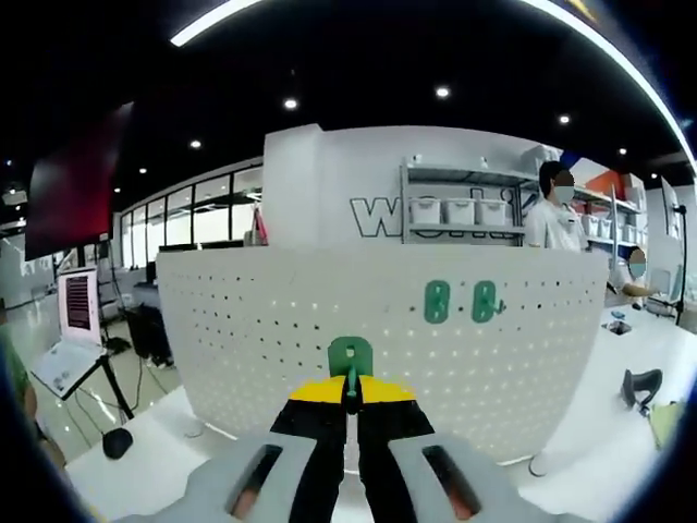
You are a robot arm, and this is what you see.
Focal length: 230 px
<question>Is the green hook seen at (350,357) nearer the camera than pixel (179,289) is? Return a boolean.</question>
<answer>true</answer>
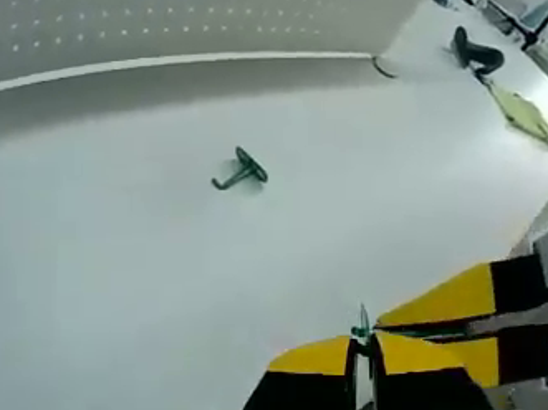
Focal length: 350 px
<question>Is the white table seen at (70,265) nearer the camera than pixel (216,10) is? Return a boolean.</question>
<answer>true</answer>
